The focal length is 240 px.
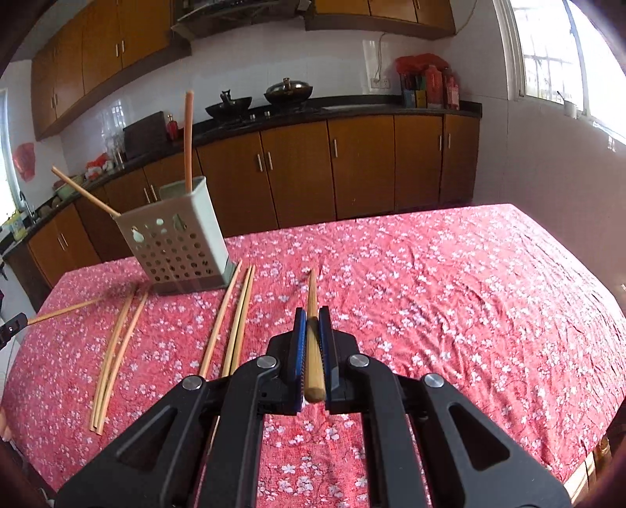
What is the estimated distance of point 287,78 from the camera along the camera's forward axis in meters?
1.27

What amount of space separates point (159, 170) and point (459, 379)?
1614 millimetres

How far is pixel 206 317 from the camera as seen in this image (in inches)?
11.14

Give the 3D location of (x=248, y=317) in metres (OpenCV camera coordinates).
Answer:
(-0.077, 0.077, 0.277)

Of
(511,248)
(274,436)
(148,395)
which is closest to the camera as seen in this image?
(274,436)

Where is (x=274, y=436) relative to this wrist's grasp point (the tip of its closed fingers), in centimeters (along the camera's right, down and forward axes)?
(-3.4, 11.9, 3.1)

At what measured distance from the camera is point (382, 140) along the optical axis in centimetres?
133.5

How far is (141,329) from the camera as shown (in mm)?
267

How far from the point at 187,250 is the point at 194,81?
1.88 m

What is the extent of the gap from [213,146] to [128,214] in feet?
3.86

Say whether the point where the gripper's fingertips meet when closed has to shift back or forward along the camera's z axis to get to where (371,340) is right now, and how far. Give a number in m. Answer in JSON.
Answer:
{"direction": "forward", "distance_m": 0.104}

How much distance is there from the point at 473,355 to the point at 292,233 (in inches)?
13.32

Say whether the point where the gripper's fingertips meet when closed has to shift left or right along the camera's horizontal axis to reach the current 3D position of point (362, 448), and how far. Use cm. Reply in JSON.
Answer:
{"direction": "right", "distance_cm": 3.9}

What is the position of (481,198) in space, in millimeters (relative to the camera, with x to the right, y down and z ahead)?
(1343, -443, 1541)

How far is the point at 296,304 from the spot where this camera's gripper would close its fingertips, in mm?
164

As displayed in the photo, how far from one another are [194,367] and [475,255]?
418mm

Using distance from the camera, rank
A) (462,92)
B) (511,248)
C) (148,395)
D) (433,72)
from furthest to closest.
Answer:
1. (462,92)
2. (433,72)
3. (511,248)
4. (148,395)

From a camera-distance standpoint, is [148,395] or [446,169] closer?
[148,395]

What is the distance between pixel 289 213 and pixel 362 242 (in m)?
1.21

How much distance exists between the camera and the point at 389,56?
1433mm

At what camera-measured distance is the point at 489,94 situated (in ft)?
3.54

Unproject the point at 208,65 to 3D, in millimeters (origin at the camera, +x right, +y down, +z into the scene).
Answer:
(-802, -1454, 1310)

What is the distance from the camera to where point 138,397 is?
0.597 ft

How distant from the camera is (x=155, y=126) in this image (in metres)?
1.43

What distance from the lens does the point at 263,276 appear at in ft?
1.12

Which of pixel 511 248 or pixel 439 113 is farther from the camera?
pixel 439 113

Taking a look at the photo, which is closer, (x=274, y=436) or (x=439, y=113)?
(x=274, y=436)
